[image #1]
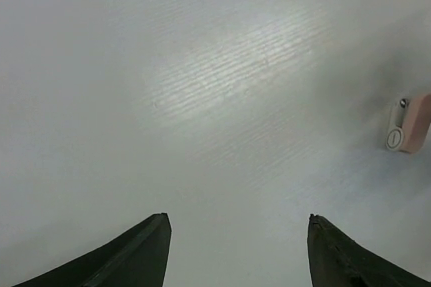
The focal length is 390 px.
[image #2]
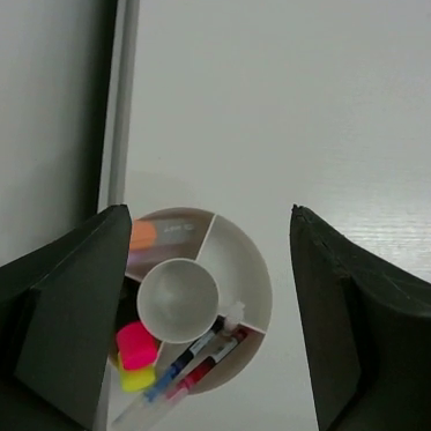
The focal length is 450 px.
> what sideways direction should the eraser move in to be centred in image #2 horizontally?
Right
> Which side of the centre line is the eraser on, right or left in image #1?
Right
